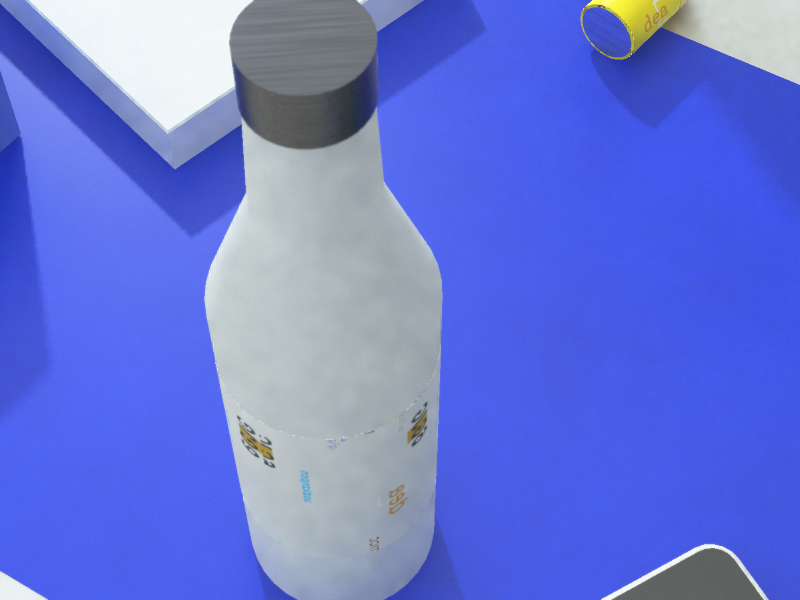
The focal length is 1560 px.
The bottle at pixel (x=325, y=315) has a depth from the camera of 0.363 meters.
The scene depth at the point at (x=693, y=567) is 0.492 meters.
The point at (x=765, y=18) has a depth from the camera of 0.630 meters.
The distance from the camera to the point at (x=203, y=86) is 0.581 meters.
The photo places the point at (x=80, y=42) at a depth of 0.593 meters.
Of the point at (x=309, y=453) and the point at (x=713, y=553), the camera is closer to the point at (x=309, y=453).
